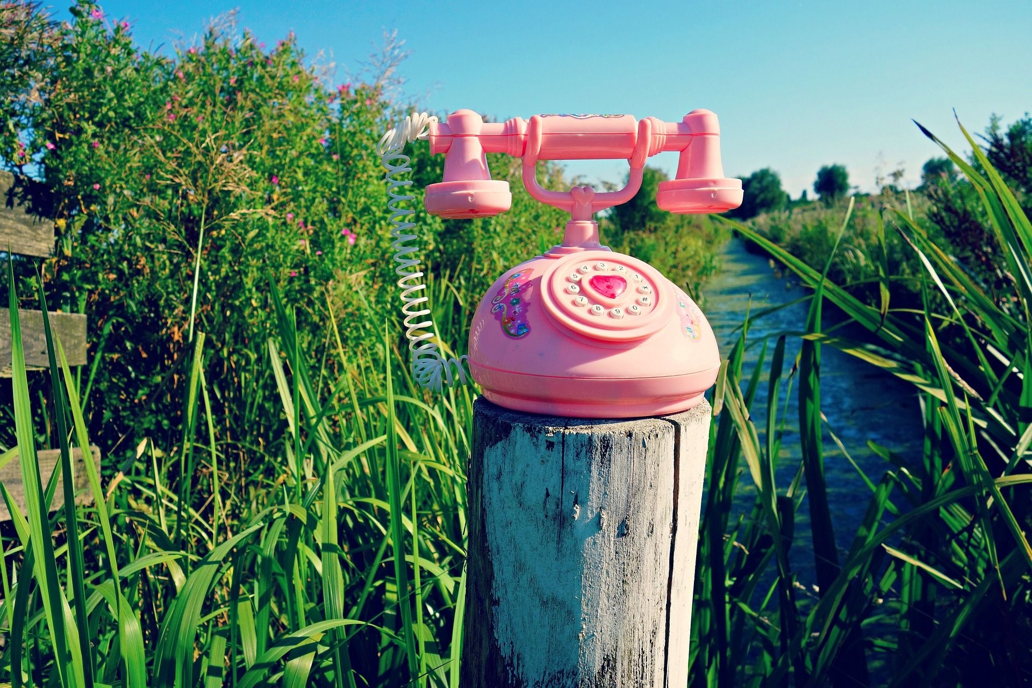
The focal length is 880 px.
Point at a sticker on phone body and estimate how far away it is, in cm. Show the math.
Location: (514, 303)
Edges: (511, 336), (518, 270)
Span in the image = sqrt((518 - 511)^2 + (336 - 270)^2) = 66 px
Physical span ≈ 3.6 cm
Depth = focal length * physical span / span in the image = 880 * 3.6 / 66 = 48.0 cm
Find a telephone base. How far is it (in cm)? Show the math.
Location: (594, 394)
Edges: (483, 392), (702, 396)
Span in the image = sqrt((702 - 483)^2 + (396 - 392)^2) = 219 px
Physical span ≈ 11.2 cm
Depth = focal length * physical span / span in the image = 880 * 11.2 / 219 = 45.0 cm
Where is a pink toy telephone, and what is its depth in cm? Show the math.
Location: (575, 282)
Edges: (464, 113), (661, 413)
Span in the image = sqrt((661 - 464)^2 + (413 - 113)^2) = 359 px
Physical span ≈ 19.6 cm
Depth = focal length * physical span / span in the image = 880 * 19.6 / 359 = 48.0 cm
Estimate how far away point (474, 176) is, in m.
0.532
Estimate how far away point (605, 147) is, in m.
0.514
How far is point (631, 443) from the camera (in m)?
0.445
